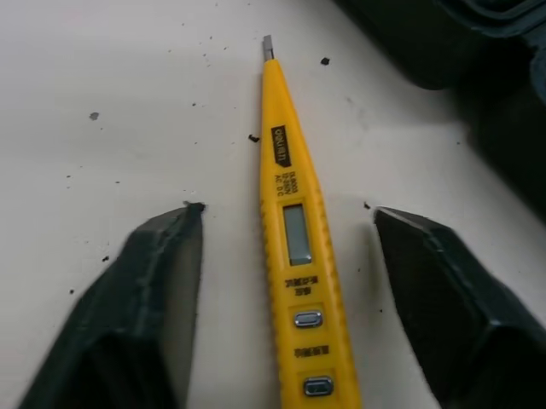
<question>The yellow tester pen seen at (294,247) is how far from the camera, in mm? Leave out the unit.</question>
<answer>93</answer>
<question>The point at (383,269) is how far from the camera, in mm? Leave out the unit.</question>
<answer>105</answer>
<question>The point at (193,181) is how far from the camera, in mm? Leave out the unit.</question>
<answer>116</answer>
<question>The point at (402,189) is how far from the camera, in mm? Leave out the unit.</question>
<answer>115</answer>
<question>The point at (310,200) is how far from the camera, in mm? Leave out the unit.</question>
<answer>97</answer>
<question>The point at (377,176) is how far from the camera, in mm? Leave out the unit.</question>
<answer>117</answer>
